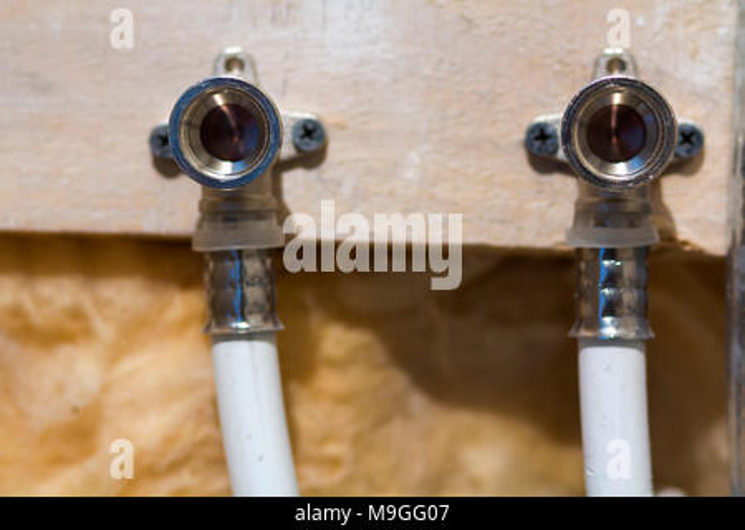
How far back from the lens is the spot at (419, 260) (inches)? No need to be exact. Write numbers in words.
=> Fourteen inches.
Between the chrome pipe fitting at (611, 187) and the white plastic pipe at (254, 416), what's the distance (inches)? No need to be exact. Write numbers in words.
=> Four inches.
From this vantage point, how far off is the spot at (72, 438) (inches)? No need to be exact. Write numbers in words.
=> Fourteen inches.
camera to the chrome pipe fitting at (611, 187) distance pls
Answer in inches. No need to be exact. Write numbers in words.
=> Twelve inches.
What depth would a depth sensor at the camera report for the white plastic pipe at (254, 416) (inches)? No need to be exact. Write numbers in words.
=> Thirteen inches.
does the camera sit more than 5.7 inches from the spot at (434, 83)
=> Yes.
